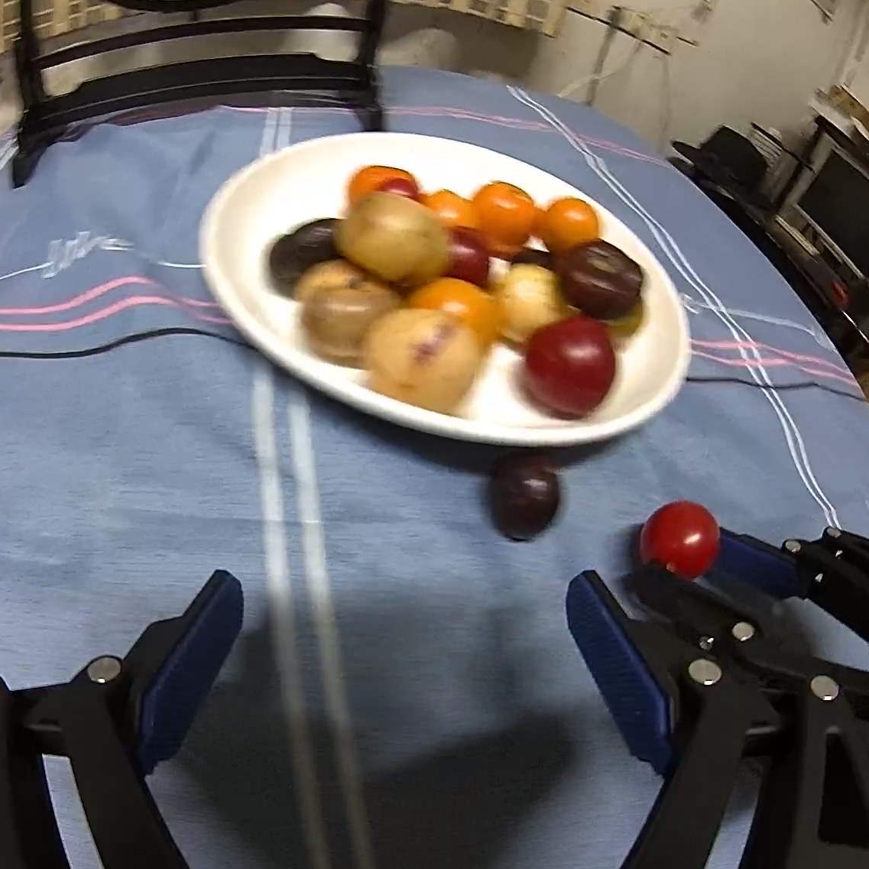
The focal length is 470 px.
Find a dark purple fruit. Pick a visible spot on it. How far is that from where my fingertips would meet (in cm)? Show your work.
Where the fingertips would meet: pixel (401, 570), depth: about 13.1 cm
Dark purple fruit: pixel (523, 488), depth: about 15.7 cm
Forward = object depth - fingertip depth = 15.7 - 13.1 = 2.6 cm
Right of the fingertips: about 4.2 cm
Down from the fingertips: about -2.1 cm
Straight-line distance = sqrt(forward^2 + right^2 + down^2) = sqrt(2.6^2 + 4.2^2 + (-2.1)^2) = 5.4 cm
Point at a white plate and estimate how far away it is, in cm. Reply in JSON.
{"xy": [290, 188], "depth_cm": 23.7}
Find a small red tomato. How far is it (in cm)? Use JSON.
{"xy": [680, 536], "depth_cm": 14.1}
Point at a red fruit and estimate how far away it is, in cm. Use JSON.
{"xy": [570, 357], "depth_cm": 17.0}
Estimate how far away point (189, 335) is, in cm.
17.6
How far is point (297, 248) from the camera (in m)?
0.182
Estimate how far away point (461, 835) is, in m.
0.107
